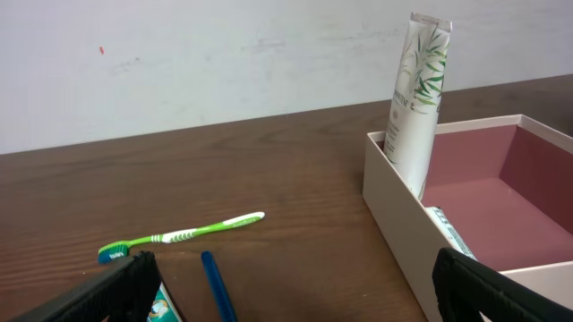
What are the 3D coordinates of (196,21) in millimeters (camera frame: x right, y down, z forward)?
(-162, -245, 506)

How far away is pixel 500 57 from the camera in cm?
64.3

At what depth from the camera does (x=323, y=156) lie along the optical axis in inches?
18.43

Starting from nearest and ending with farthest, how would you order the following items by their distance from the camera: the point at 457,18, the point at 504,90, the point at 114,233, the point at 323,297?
the point at 323,297
the point at 114,233
the point at 457,18
the point at 504,90

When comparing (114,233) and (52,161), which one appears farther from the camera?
(52,161)

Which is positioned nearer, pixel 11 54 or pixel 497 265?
pixel 497 265

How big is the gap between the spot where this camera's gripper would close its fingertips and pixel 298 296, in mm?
192

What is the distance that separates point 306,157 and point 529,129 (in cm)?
28.4

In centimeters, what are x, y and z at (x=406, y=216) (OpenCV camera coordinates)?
(10.1, 4.7, 25.2)

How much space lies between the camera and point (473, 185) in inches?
14.76

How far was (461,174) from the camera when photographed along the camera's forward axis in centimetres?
37.7

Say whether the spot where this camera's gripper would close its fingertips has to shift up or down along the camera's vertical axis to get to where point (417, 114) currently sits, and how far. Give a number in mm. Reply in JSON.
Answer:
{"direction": "up", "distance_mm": 74}

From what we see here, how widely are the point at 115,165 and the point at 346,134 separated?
1.322 ft

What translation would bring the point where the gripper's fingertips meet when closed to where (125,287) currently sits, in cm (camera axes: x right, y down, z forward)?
(-4.3, 0.0, -1.8)

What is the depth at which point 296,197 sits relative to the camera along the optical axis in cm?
38.5

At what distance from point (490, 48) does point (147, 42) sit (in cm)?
69.9

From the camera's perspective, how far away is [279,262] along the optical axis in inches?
11.73

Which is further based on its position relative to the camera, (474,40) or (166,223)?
(474,40)

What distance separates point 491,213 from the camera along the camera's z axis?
33.2 centimetres

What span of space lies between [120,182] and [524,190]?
0.552 meters

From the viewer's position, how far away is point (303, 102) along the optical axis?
616mm

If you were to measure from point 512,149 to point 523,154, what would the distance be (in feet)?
0.053

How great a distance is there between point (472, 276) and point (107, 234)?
388mm

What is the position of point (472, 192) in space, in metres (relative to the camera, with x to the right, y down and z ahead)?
(0.231, 0.039, 0.364)

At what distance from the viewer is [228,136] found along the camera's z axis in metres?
0.553

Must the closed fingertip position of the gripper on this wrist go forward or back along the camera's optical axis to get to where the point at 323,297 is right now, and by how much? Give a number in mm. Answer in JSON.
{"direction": "forward", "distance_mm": 167}

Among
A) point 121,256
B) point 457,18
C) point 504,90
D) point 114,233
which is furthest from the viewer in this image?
point 504,90
